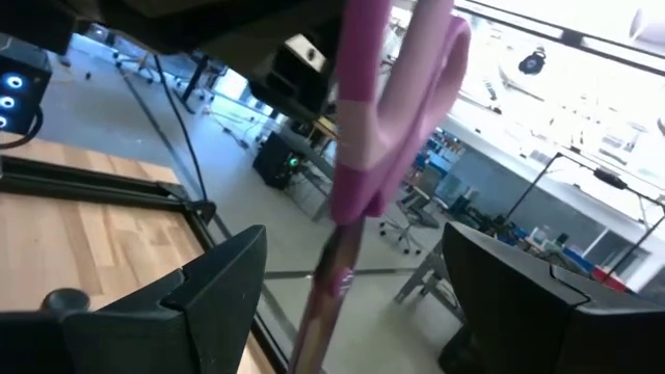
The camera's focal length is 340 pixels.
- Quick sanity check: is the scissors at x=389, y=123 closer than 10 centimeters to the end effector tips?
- Yes.
